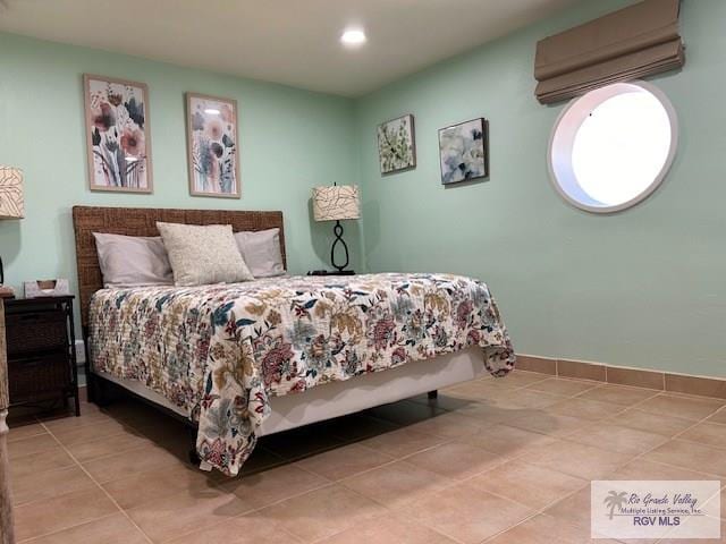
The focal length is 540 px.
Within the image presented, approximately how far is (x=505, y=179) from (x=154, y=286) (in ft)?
8.05

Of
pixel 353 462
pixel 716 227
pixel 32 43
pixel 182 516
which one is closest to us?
pixel 182 516

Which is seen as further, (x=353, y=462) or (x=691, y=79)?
(x=691, y=79)

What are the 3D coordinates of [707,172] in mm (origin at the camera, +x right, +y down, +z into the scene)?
(1794, -517, 2793)

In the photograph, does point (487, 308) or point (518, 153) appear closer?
point (487, 308)

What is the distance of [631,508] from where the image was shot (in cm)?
170

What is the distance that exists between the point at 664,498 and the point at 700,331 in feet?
4.81

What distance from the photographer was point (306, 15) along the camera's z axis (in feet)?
10.7

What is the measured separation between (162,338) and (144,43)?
225 centimetres

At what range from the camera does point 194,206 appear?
405 cm

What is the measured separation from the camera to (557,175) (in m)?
3.46

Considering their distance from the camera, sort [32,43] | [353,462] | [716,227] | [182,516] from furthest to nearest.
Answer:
1. [32,43]
2. [716,227]
3. [353,462]
4. [182,516]

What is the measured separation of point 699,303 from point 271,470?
2.37 meters

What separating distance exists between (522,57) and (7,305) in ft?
11.4

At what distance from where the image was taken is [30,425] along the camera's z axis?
9.60 ft

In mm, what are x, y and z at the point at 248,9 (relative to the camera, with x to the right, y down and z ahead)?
(-666, -1533, 3129)

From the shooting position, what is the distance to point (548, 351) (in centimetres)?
360

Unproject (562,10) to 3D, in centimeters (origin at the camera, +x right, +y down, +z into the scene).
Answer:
(125, -164, 335)

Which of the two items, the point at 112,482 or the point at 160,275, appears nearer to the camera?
the point at 112,482

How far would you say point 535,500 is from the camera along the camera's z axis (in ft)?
5.82

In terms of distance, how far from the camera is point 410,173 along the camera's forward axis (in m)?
4.52

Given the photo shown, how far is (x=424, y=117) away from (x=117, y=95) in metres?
2.29

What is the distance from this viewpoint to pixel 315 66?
4152 millimetres
